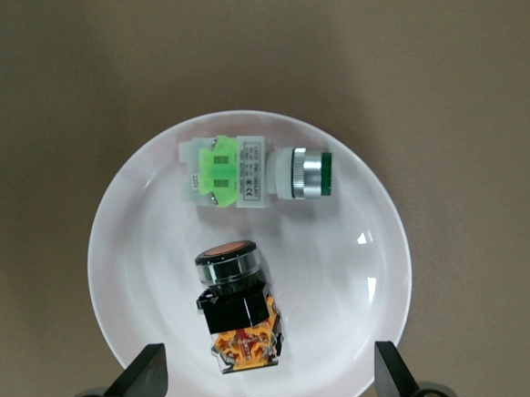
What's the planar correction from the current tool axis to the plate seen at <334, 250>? Shift 3.5cm to the right and 3.7cm up.
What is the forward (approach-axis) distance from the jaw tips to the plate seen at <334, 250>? The plate seen at <334, 250>: 4.6cm.
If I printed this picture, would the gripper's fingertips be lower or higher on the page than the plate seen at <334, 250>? In the picture, the gripper's fingertips appear lower than the plate seen at <334, 250>.
